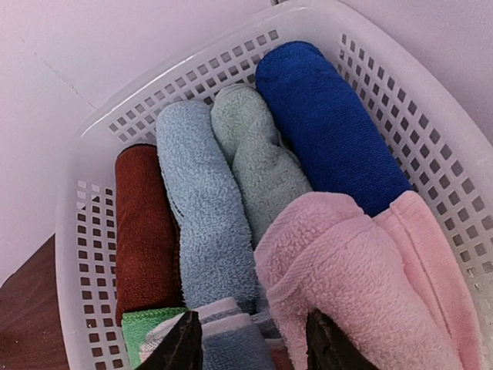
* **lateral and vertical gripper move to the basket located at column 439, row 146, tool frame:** right 3.7 inches, up 2.4 inches
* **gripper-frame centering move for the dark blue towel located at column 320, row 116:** right 1.6 inches, up 2.5 inches
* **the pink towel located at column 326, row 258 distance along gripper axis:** 0.3 inches
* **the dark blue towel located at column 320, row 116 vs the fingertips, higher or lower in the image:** higher
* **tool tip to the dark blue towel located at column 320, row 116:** 4.7 inches
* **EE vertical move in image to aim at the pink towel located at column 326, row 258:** up
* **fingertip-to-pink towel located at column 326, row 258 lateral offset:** right 1.0 inches
